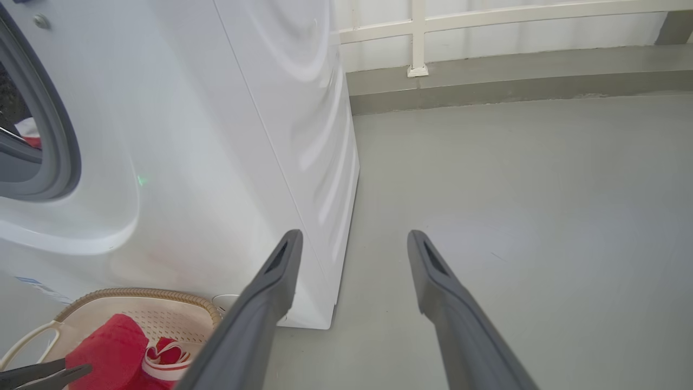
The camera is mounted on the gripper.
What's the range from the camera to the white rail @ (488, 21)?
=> 0.841 meters.
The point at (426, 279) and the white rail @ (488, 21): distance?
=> 1.099 meters.
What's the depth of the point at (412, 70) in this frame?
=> 0.947 meters.
